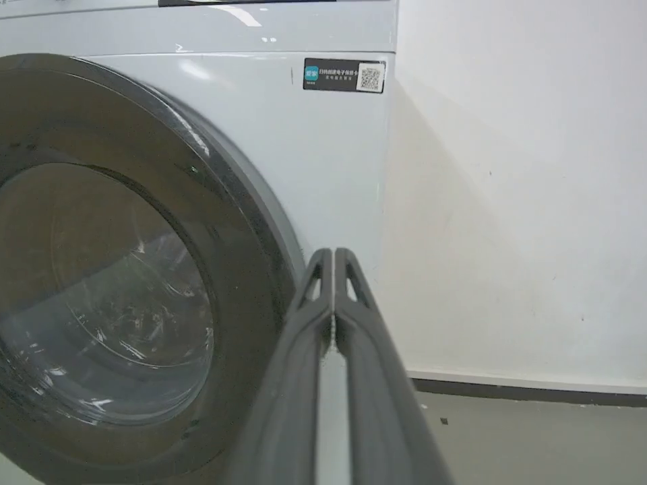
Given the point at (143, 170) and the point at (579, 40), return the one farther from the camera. Farther: the point at (579, 40)
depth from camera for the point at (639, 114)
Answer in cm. I'd say 65.9 centimetres.
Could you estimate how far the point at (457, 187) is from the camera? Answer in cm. Maybe 74.9 centimetres.
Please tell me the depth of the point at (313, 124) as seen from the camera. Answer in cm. That's 27.2 centimetres.
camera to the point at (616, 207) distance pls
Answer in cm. Around 71.5 centimetres.
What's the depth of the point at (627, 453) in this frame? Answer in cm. Maybe 71.4 centimetres.
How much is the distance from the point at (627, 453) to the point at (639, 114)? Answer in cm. Close to 76.5 centimetres.
